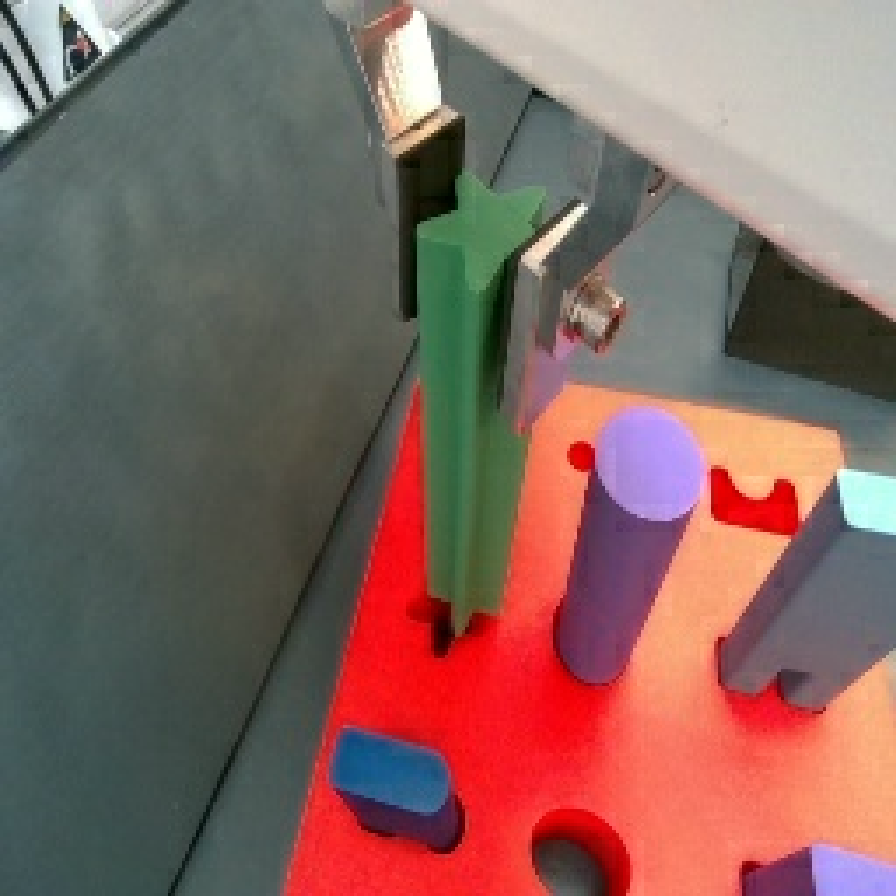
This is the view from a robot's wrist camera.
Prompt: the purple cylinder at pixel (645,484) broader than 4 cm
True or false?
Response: False

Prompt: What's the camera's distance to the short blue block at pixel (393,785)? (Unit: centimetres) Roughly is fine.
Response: About 18 cm.

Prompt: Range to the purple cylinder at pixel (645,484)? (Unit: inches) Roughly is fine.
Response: Somewhere near 6 in.

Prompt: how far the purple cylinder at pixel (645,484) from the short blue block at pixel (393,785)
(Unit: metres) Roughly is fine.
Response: Straight line: 0.11 m.

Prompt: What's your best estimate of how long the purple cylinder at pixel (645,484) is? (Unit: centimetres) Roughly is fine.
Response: close to 10 cm

